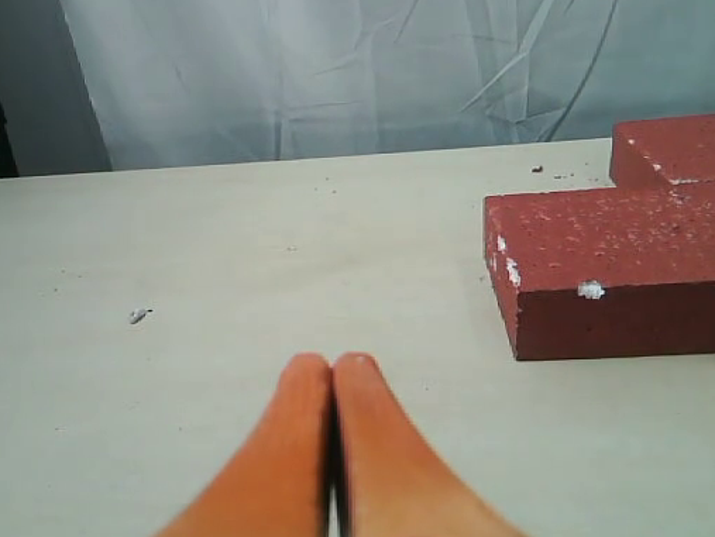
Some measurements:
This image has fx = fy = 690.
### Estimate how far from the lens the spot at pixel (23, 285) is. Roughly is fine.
Maybe 53 cm.

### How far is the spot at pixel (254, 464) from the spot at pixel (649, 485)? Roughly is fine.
That's roughly 31 cm.

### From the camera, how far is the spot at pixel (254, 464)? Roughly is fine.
About 8 cm from the camera.

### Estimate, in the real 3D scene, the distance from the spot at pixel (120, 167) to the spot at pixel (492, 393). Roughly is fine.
approx 53 cm

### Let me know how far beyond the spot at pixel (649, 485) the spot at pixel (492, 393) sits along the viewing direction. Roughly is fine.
About 6 cm.

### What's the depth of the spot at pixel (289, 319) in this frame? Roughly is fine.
It's roughly 47 cm from the lens.

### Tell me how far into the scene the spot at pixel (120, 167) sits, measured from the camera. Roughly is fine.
It's 76 cm away.

